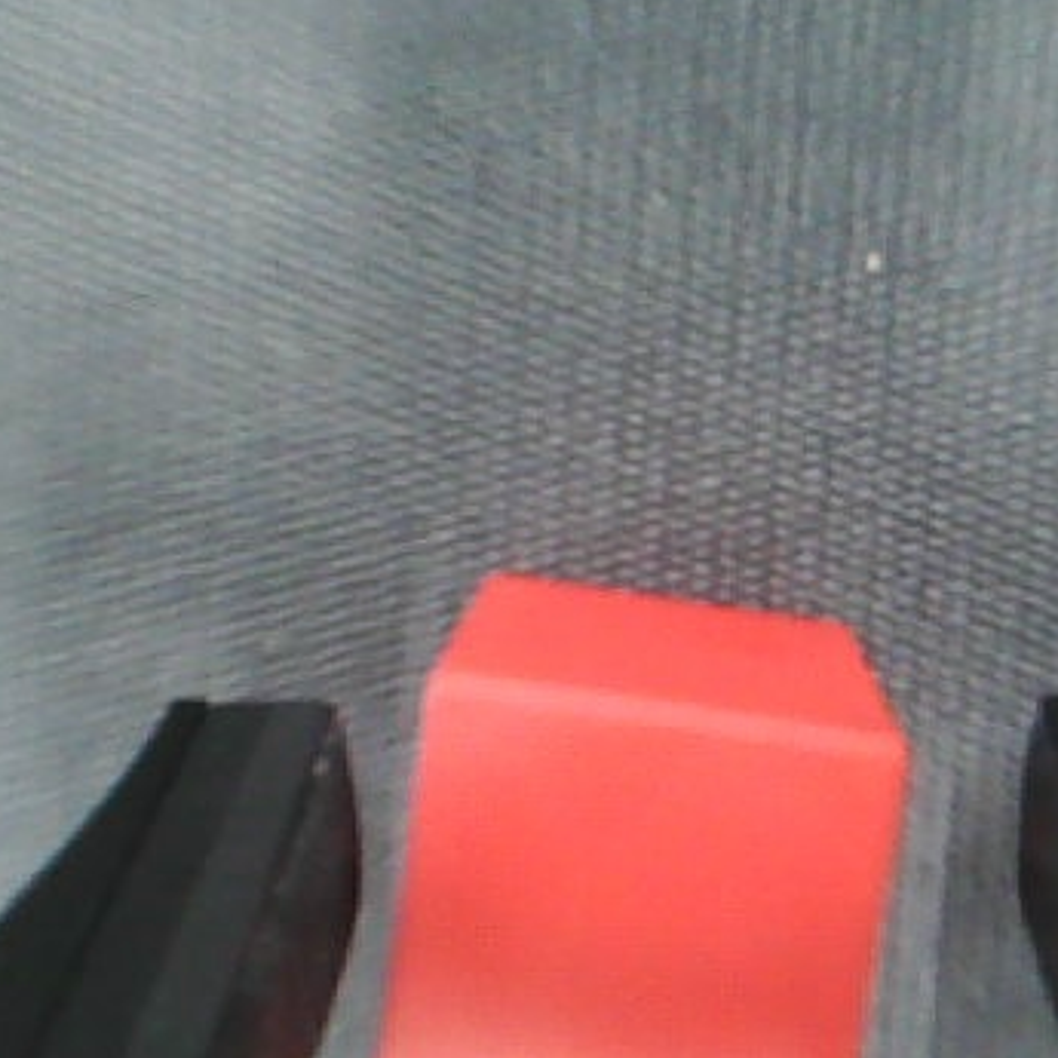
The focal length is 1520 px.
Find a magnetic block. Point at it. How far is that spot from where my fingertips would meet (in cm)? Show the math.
Where the fingertips would meet: at (672, 761), depth ≈ 12.0 cm
Magnetic block: at (660, 783), depth ≈ 9.9 cm
Ahead = object depth - fingertip depth = 9.9 - 12.0 = -2.1 cm
Right of the fingertips ≈ -0.1 cm
Down from the fingertips ≈ -0.4 cm
Total distance = sqrt(ahead^2 + right^2 + down^2) = sqrt((-2.1)^2 + (-0.1)^2 + (-0.4)^2) = 2.1 cm
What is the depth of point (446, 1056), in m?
0.101
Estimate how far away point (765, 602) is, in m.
0.134
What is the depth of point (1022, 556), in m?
0.134
